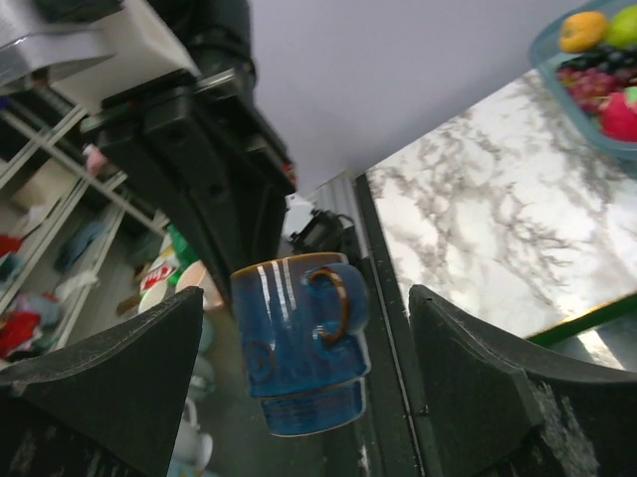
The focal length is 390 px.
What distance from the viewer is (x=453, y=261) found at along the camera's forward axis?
57.8 cm

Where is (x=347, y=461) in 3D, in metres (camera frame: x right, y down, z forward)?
(0.034, 0.278, 0.487)

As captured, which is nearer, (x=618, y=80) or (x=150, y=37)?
(x=150, y=37)

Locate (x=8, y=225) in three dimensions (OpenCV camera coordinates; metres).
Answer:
(-1.812, -0.090, 2.236)

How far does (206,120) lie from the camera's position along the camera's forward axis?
17.1 centimetres

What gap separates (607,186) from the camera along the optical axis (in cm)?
50.6

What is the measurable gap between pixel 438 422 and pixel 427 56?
76.0 cm

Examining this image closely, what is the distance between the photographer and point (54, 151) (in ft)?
7.596

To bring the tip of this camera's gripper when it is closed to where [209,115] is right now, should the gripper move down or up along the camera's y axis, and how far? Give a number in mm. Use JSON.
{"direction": "up", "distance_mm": 76}

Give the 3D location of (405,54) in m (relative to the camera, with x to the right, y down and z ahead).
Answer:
(0.158, -0.350, 0.727)

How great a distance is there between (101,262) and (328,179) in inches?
74.03

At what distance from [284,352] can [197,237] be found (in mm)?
74

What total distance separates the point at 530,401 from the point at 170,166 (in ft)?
0.569

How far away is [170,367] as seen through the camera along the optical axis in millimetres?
112

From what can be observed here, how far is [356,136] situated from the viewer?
0.837 metres

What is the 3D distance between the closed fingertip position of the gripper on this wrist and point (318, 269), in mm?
34

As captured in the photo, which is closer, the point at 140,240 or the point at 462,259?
the point at 462,259

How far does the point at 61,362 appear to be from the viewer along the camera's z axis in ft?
0.252

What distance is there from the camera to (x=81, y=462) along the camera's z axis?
7.2cm

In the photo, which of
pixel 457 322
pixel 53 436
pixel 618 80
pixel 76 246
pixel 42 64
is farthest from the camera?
pixel 76 246

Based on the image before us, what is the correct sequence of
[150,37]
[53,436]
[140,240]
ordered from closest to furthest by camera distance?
[53,436], [150,37], [140,240]

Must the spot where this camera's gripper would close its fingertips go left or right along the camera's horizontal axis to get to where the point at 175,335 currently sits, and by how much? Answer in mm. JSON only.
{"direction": "left", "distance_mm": 37}

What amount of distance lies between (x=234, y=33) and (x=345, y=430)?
47.9 cm

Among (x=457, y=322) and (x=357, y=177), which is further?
(x=357, y=177)

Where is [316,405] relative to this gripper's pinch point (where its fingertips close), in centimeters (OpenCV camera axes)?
(0.4, 5.5, 2.6)

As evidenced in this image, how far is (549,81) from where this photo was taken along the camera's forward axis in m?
0.564

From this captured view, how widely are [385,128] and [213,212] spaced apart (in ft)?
2.297
